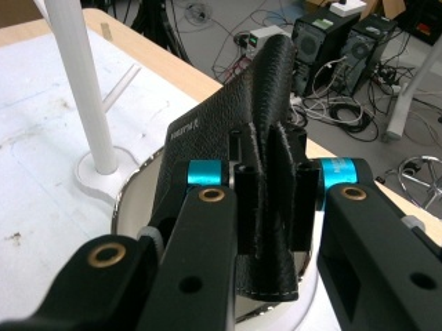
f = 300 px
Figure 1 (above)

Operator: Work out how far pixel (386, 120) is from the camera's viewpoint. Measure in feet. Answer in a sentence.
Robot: That's 5.0ft.
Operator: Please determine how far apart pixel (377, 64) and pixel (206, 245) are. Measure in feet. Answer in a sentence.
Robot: I'd say 6.6ft.
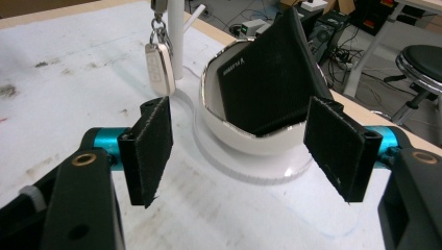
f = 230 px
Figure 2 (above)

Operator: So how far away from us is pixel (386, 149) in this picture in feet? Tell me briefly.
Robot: Close to 0.3ft.
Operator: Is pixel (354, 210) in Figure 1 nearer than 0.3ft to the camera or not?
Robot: Yes
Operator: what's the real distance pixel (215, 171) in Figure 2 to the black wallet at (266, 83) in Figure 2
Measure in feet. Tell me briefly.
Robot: About 0.4ft apart.
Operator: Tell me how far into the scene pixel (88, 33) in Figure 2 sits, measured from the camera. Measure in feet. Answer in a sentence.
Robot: I'd say 1.4ft.
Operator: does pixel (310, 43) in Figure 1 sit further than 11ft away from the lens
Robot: No
